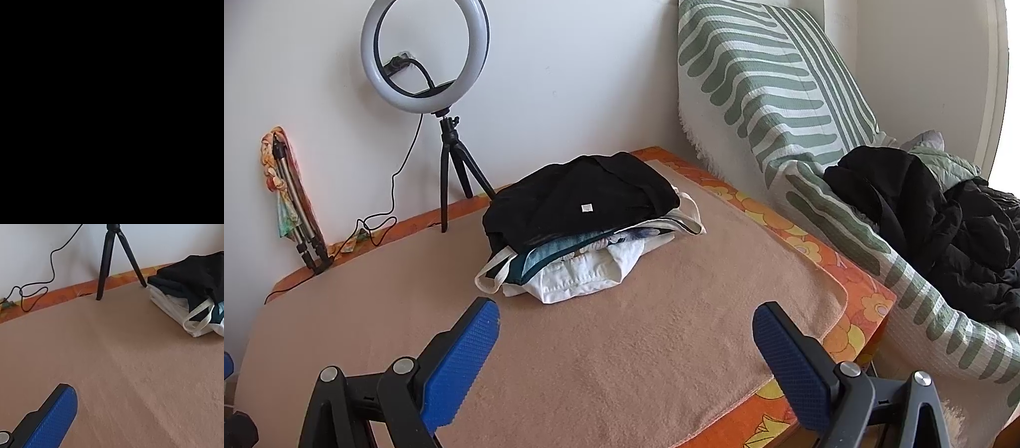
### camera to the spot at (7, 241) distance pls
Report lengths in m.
0.542 m

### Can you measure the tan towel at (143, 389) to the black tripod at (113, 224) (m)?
0.383 m

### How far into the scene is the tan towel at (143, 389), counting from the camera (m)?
0.355 m

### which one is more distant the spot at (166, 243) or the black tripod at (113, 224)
The spot at (166, 243)

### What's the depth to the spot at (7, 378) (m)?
0.405 m

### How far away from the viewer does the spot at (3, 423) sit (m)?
0.328 m

